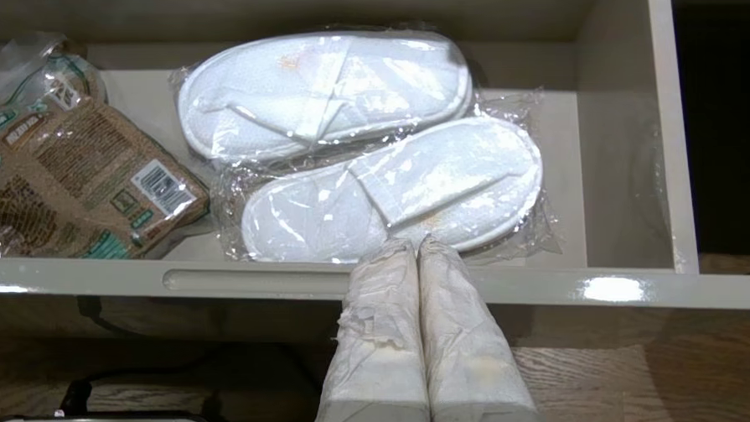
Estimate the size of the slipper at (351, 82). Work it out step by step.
True size ≈ 26.5 cm
Edges: (180, 117), (464, 60)
Size in pixels = √((464 - 180)² + (117 - 60)²) = 290 px
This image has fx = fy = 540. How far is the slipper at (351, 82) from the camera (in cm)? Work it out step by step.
Distance from the camera = focal length · true size / size in pixels = 540 · 26.5 / 290 = 49.3 cm
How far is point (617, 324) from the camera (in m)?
0.301
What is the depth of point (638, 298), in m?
0.260
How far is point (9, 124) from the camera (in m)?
0.491
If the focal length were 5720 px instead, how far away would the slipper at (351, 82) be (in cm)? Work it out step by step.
Distance from the camera = focal length · true size / size in pixels = 5720 · 26.5 / 290 = 522.7 cm
